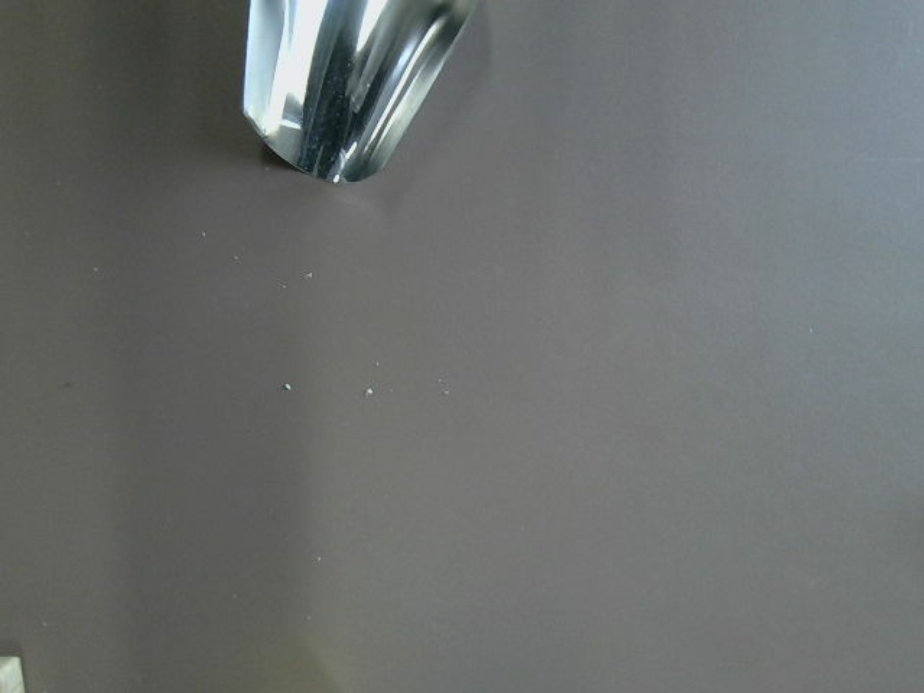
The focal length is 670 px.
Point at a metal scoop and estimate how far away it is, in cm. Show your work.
Location: (348, 74)
Endpoints: (243, 91), (429, 91)
Size in pixels = 429 - 243 = 186 px
Real size: about 8.2 cm
Depth = focal length * real size / size in pixels = 670 * 8.2 / 186 = 29.5 cm
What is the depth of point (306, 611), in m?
0.337
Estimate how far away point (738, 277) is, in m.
0.331
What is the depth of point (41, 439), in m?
0.325
